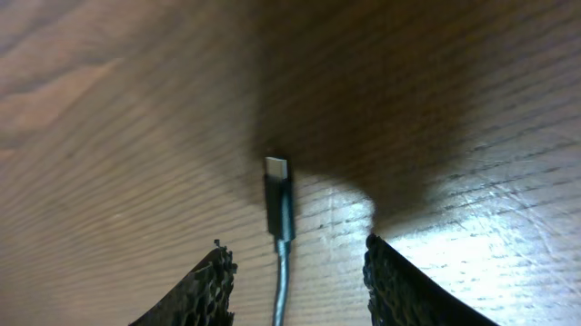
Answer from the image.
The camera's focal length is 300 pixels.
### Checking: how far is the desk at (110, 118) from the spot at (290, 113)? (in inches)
3.1 in

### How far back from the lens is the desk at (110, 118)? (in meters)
0.121 m

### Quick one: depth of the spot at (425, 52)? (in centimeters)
7.6 cm

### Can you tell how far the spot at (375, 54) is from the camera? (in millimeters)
80 mm

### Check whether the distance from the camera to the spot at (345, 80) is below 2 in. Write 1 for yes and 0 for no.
0

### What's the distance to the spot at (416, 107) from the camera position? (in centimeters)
8.2 cm

